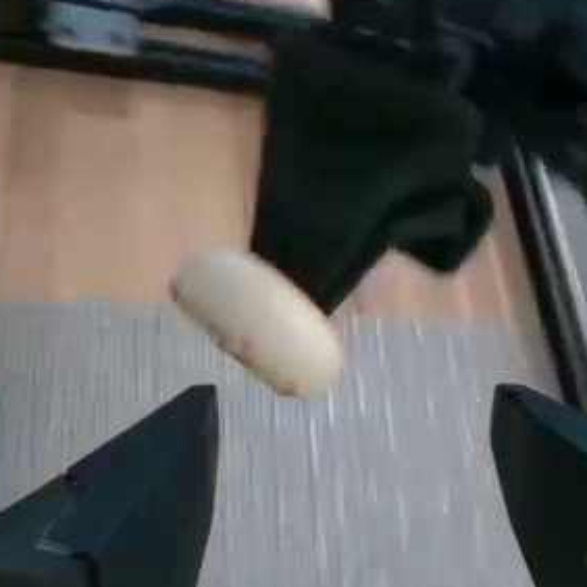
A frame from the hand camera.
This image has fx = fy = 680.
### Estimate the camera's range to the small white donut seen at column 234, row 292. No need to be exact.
160 mm

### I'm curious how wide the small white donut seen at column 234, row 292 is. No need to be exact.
22 mm

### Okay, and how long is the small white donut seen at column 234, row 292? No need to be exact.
46 mm

